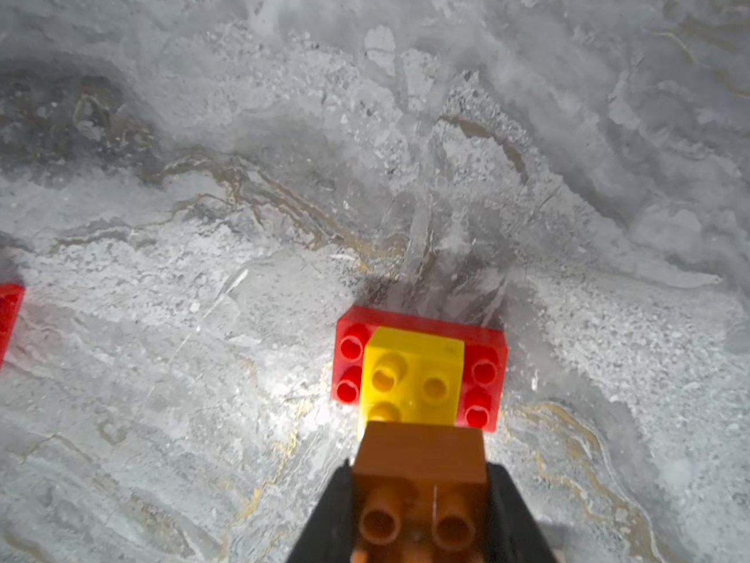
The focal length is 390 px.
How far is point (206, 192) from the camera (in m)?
0.162
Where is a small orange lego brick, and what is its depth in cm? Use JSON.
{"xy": [419, 469], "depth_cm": 8.5}
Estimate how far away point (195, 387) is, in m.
0.176
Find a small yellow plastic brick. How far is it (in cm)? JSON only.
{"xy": [411, 363], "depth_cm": 12.6}
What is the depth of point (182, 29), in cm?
15.3
